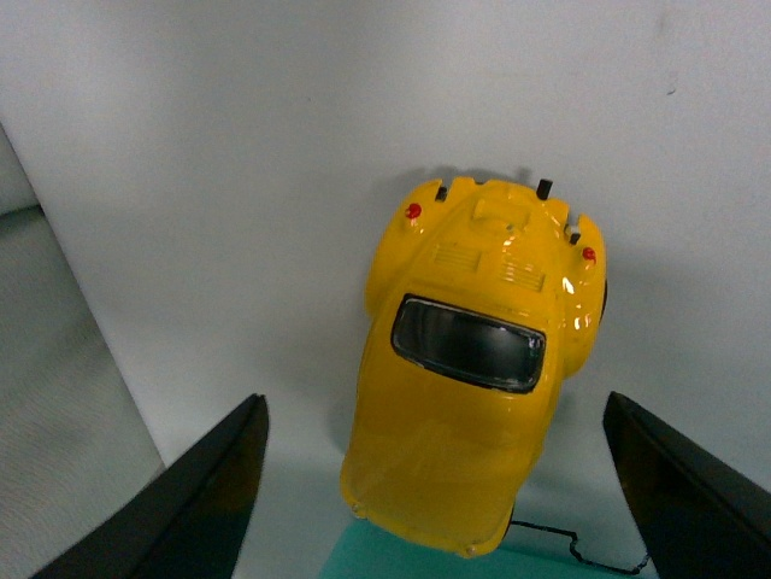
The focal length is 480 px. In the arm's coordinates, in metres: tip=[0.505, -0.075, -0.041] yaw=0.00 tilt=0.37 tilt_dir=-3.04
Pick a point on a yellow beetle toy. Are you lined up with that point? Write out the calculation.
Yellow beetle toy: at (470, 375)
Going straight down, the gripper lands at: (427, 397)
Error right in the picture ≈ 0.009 m
Error up in the picture ≈ 0.016 m
Picture right, in the arm's axes = (cos(yaw), sin(yaw)) = (cos(0.00), sin(0.00)) = (1.000, 0.000)
Picture up, in the arm's axes = (-sin(yaw), cos(yaw)) = (0.000, 1.000)
Move = error right × picture right + error up × picture up = 0.009 × (1.000, 0.000) + 0.016 × (0.000, 1.000) = (0.009, 0.016) m
New position = tip + move = (0.505, -0.075) + (0.009, 0.016) = (0.514, -0.059) m
Length of the move = √(0.009² + 0.016²) = 0.018 m
Lined up (within 0.02 m)? 0.018 < 0.02, so yes
